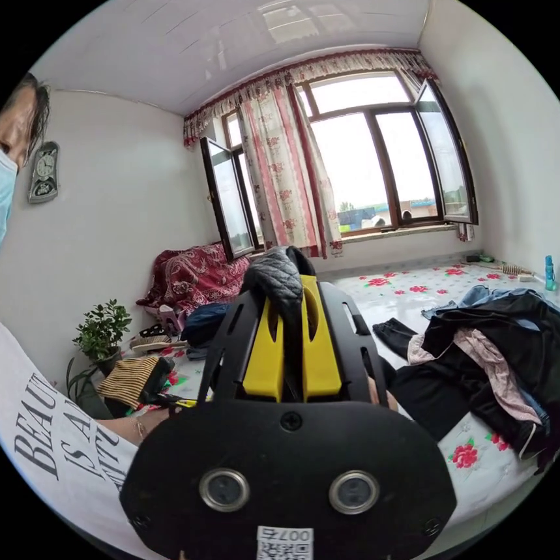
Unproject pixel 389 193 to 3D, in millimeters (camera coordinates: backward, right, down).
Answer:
(-1752, 1253, -991)

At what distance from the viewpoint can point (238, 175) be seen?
2.286 m

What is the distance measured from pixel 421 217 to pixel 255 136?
7.058 ft

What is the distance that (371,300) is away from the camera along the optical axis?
46.11 inches

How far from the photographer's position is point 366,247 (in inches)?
70.12

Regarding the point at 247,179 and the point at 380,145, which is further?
the point at 247,179

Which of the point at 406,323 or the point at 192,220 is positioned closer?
the point at 406,323

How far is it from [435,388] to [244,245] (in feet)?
7.182

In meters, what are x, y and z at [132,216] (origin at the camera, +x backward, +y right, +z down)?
(-1.400, -1.453, -0.616)

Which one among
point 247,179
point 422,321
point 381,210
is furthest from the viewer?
point 247,179

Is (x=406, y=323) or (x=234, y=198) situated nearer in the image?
(x=406, y=323)

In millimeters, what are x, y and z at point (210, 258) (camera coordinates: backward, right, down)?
(-1777, -706, -217)

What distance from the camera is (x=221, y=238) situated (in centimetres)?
185.7

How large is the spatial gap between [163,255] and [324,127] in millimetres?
2403

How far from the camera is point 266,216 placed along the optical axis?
6.386 ft

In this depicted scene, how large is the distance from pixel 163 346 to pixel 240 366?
136.0 cm

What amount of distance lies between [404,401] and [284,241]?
1.818 meters

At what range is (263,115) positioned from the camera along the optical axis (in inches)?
64.32

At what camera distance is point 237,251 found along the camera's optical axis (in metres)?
2.061

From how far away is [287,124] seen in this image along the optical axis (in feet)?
5.218

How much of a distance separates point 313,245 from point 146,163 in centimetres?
212.6

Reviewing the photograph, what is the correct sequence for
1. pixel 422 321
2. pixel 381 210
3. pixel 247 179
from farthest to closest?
1. pixel 247 179
2. pixel 381 210
3. pixel 422 321

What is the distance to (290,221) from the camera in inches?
75.94
